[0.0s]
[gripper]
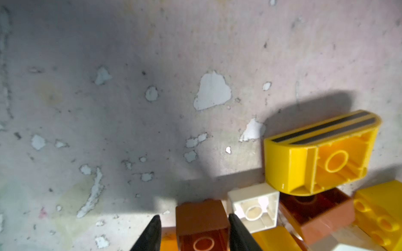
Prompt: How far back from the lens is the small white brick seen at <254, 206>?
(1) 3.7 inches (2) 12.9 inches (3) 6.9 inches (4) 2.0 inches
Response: 1

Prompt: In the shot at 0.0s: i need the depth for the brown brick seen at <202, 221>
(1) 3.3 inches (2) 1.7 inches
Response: 1

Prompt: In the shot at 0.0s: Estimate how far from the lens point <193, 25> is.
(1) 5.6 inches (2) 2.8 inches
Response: 2

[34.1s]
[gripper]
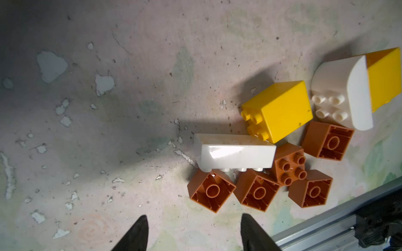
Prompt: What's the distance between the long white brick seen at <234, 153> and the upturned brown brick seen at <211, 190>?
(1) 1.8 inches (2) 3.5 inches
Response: 1

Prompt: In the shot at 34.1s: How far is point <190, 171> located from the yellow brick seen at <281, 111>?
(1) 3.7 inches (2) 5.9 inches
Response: 1

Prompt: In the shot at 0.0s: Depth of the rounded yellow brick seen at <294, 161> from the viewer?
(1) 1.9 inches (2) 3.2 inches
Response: 2

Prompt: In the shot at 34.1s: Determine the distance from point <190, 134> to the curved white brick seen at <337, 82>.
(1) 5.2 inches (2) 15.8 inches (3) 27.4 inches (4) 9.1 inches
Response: 1

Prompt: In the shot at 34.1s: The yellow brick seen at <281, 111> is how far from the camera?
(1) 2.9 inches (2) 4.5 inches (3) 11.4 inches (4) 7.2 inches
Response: 2

